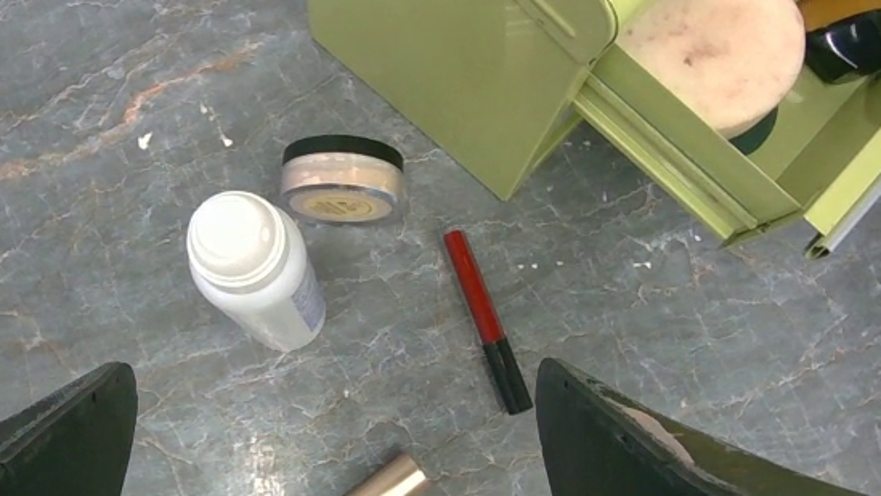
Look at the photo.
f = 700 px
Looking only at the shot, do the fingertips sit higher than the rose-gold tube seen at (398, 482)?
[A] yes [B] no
[A]
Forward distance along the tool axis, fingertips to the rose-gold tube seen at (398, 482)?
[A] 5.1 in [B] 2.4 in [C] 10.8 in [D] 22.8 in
[B]
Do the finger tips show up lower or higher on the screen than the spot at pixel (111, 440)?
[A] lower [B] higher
[B]
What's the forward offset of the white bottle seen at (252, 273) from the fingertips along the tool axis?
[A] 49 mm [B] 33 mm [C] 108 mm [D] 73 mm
[D]
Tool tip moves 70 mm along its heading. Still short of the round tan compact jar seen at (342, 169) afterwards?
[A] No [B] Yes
[B]
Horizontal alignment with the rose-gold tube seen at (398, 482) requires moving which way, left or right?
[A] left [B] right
[B]
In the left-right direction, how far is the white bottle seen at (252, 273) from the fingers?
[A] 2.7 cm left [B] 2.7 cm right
[A]
